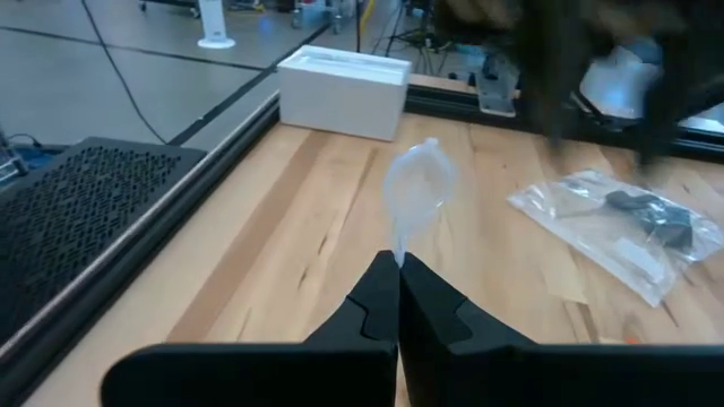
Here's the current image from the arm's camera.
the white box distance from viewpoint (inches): 18
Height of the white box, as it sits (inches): 3
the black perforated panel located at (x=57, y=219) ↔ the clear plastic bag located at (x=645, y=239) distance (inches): 30
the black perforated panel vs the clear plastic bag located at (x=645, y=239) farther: black perforated panel
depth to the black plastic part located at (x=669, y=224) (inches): 14
